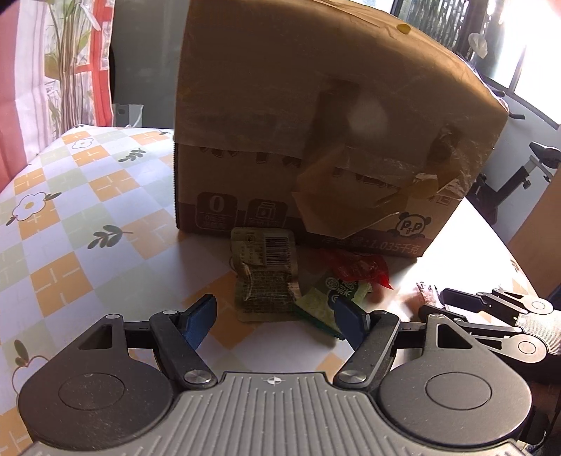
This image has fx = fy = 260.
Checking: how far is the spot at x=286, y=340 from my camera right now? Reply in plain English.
Somewhere near 19.0 centimetres.

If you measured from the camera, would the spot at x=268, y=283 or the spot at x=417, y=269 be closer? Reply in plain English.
I'd say the spot at x=268, y=283.

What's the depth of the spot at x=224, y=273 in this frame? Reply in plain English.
That's 22.3 centimetres.

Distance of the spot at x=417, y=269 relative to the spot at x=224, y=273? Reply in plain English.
Around 22.3 centimetres, point to point.

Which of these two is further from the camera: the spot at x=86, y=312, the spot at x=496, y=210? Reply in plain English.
The spot at x=496, y=210 sits farther back.

